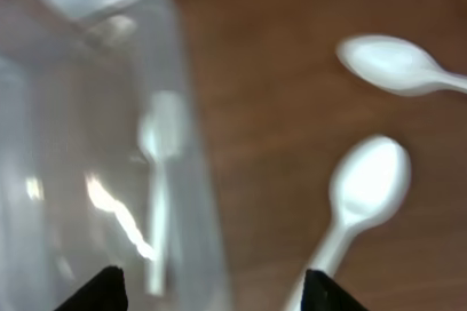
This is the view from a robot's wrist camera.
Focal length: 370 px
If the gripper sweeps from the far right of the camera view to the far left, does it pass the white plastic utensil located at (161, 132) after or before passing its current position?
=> after
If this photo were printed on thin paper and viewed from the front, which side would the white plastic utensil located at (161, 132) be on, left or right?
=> left
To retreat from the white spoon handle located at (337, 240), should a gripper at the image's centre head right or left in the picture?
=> left
